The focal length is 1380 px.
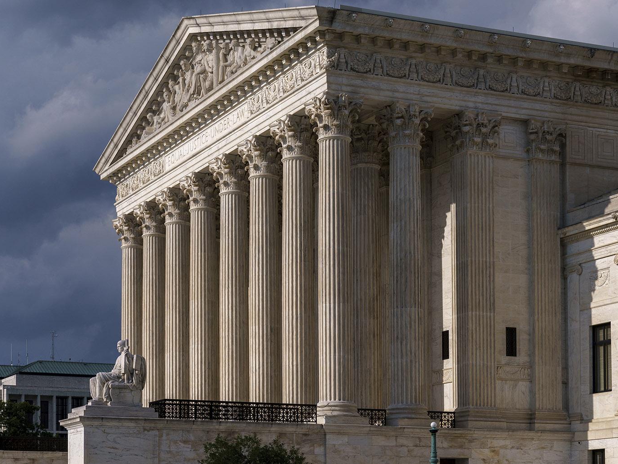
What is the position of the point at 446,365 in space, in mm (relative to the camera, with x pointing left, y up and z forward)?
(-5703, -5515, 57279)

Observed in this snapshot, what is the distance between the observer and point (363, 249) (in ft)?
188

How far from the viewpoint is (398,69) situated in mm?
56218

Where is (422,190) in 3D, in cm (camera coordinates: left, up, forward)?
(-498, 183, 6053)

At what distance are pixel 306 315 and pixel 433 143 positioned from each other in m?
9.82

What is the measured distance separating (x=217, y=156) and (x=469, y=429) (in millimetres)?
19037

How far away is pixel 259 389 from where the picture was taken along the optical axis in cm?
5909

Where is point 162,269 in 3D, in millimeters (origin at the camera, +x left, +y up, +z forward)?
(7990, -2031, 75315)

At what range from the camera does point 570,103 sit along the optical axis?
5915 centimetres

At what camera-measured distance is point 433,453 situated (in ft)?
145

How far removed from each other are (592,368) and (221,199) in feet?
63.9

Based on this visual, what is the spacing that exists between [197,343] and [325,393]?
15.0 metres

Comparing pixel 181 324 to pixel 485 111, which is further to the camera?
pixel 181 324

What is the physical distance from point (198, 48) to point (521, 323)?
22.4 m

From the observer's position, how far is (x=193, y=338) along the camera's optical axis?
67.9m

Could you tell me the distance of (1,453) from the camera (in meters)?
65.9

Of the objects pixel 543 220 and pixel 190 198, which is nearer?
pixel 543 220

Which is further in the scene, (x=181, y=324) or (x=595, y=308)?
(x=181, y=324)

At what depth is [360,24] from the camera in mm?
54843

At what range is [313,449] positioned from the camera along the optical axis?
170 ft

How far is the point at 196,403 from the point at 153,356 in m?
20.8
